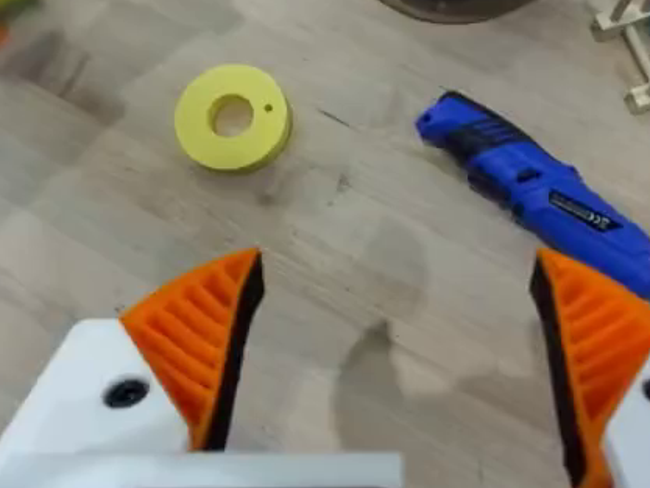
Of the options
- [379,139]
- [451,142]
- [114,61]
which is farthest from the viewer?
[114,61]

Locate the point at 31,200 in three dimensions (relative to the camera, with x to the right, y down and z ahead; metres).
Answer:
(-0.231, -0.035, 0.477)

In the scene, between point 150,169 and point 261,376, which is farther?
point 150,169

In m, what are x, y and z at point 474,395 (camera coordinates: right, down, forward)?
(0.105, 0.106, 0.394)

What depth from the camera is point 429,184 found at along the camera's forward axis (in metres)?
0.43

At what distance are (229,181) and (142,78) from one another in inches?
4.76

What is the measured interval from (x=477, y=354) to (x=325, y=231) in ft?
0.47

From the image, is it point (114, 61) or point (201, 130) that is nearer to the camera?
point (201, 130)

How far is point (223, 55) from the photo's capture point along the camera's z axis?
1.579 ft

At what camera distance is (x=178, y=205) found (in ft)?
1.50

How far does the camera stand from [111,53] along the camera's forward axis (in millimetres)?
496

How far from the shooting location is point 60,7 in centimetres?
51.4

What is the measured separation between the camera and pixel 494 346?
0.40 meters

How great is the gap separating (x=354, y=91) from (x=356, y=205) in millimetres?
96

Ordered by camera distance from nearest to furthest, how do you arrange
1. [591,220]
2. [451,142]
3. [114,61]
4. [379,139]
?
1. [591,220]
2. [451,142]
3. [379,139]
4. [114,61]

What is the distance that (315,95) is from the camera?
46.1 cm

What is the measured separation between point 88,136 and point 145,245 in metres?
0.11

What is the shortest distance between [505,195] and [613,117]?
0.387ft

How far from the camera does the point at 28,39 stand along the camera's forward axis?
51.1cm

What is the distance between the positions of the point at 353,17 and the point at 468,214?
0.635ft

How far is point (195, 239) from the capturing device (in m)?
0.45

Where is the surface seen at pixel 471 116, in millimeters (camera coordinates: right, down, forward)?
(106, -92, 401)

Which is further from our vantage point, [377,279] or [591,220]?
[377,279]
